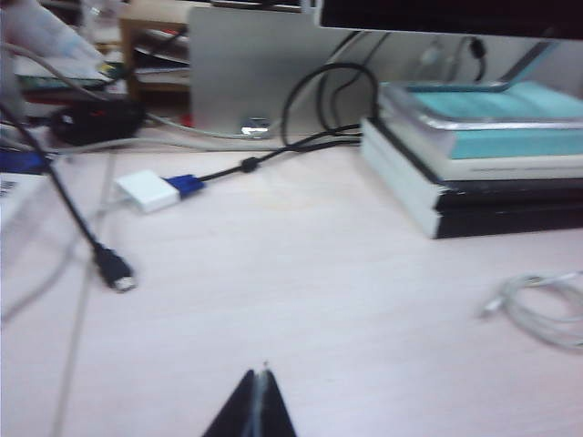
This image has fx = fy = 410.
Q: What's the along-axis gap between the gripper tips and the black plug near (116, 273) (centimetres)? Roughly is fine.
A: 20
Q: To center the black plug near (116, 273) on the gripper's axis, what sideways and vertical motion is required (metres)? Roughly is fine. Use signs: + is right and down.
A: -0.14, 0.11
